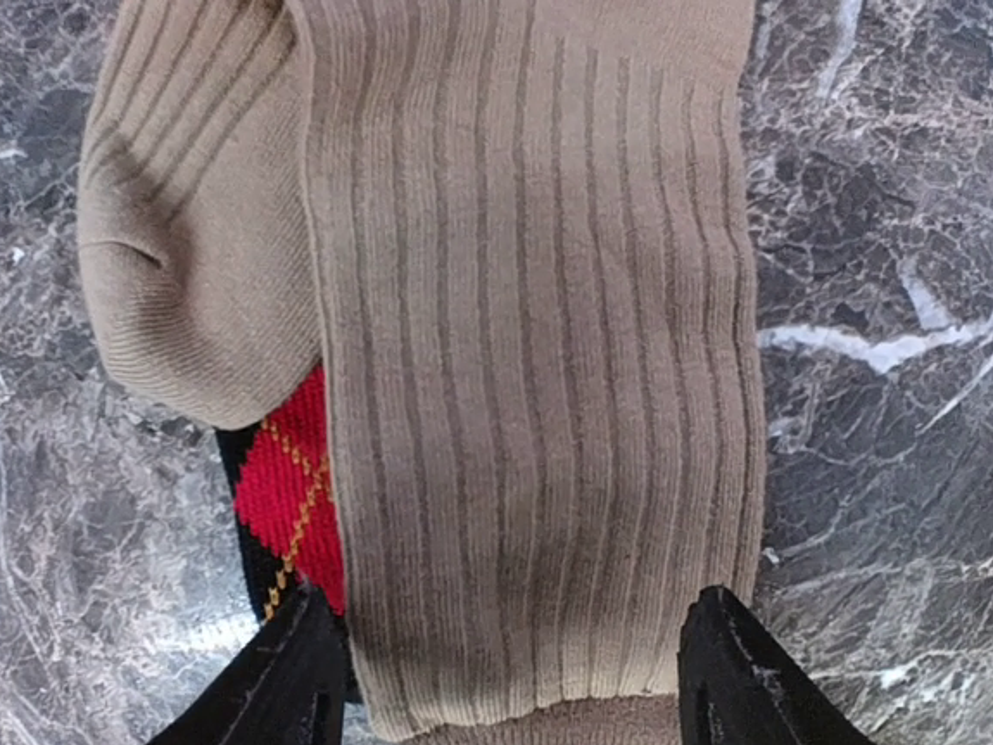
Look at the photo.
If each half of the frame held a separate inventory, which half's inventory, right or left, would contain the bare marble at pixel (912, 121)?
right

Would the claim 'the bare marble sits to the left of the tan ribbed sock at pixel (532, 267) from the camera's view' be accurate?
no

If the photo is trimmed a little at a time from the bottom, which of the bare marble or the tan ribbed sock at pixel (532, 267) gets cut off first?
the tan ribbed sock

